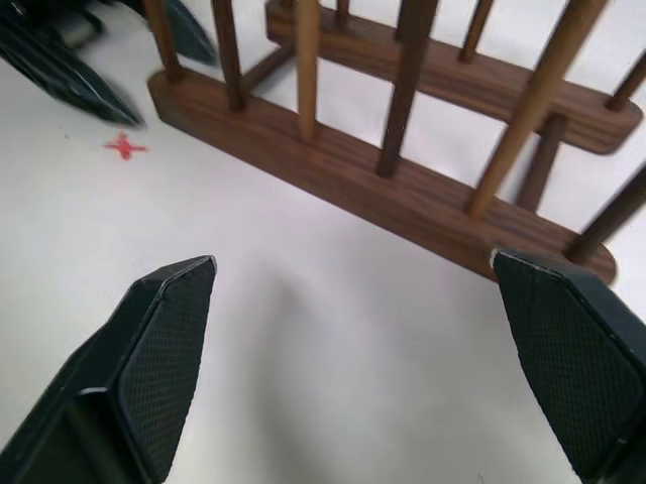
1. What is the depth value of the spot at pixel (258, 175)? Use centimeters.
18.1
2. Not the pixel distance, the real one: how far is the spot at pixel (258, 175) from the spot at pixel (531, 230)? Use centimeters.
11.4
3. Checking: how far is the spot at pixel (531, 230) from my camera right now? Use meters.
0.142
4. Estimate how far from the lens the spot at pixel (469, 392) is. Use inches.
4.8
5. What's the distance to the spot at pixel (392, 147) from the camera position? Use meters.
0.143
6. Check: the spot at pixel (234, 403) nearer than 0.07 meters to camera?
nope
